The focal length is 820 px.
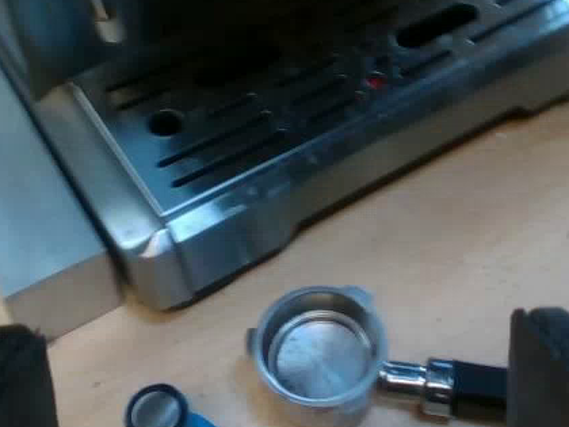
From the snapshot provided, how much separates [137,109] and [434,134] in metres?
0.161

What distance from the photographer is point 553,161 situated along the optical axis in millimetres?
481

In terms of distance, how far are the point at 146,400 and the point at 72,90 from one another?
196 mm

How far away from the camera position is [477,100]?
453 millimetres

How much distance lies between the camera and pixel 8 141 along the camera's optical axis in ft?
1.398

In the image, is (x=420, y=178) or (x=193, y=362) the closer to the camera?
(x=193, y=362)

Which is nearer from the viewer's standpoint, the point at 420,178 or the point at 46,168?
the point at 46,168

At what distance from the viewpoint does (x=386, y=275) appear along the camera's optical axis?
0.435 m

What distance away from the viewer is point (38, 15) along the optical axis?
413 mm

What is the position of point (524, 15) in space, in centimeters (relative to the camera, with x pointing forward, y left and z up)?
(47.1, -13.6, 11.2)

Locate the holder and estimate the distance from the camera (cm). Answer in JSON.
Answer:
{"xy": [317, 355], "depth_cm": 38.7}

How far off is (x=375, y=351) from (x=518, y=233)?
127 millimetres

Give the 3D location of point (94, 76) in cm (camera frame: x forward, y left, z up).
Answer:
(44.7, 10.5, 7.5)

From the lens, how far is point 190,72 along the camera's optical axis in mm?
450

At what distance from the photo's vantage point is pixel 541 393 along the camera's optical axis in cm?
10.9

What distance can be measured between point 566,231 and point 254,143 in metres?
0.177

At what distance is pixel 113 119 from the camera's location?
0.427 metres

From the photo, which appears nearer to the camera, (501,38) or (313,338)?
(313,338)
